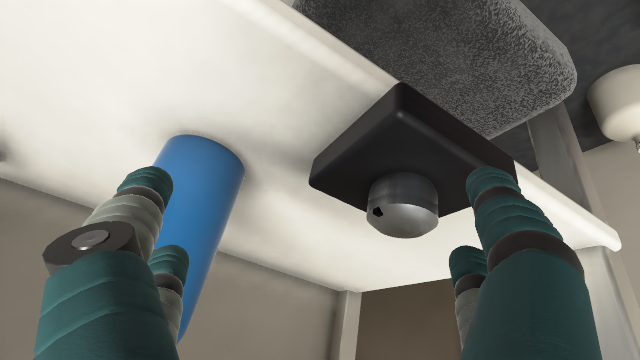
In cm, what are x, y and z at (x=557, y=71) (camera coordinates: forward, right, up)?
(29.7, 23.7, 10.8)

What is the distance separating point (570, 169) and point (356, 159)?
0.279 m

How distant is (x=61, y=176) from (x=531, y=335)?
1.558 feet

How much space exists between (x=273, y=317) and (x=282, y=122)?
1.375 ft

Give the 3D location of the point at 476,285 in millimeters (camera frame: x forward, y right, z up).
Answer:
(110, 58, -39)

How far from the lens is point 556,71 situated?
29.7 cm

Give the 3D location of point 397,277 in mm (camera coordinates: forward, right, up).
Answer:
(457, 119, -150)

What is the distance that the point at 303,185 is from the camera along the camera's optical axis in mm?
277

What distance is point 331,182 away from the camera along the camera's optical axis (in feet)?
0.693

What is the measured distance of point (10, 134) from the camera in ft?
0.980

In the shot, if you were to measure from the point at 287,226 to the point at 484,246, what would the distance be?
0.980 feet

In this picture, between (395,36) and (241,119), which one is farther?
(395,36)

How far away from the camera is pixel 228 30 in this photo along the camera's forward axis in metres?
0.157

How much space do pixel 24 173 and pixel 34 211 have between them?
0.064m

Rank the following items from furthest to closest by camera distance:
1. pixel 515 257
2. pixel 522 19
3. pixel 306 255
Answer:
pixel 306 255 > pixel 522 19 > pixel 515 257

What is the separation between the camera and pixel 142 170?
11.1 centimetres

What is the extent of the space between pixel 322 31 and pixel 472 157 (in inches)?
4.31

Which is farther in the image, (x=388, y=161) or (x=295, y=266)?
(x=295, y=266)

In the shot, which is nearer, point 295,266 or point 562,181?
point 562,181

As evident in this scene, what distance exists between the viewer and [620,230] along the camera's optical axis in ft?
3.568

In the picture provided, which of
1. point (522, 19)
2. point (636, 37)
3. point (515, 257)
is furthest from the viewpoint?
point (636, 37)

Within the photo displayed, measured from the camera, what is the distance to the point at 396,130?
0.157 metres

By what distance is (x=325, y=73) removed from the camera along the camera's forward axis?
169mm
